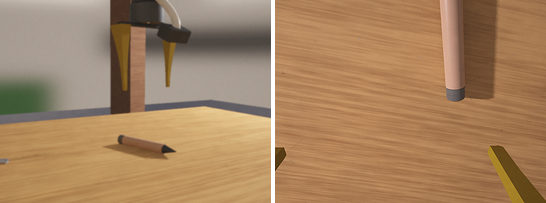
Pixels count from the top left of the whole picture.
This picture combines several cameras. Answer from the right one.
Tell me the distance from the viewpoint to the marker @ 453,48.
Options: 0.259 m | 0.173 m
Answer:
0.173 m
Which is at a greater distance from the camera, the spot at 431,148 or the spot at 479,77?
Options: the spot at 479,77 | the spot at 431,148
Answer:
the spot at 431,148
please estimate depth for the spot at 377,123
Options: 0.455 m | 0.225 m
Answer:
0.225 m
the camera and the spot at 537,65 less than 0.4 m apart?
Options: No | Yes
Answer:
Yes
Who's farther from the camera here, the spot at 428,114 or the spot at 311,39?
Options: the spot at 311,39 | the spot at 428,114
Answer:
the spot at 428,114
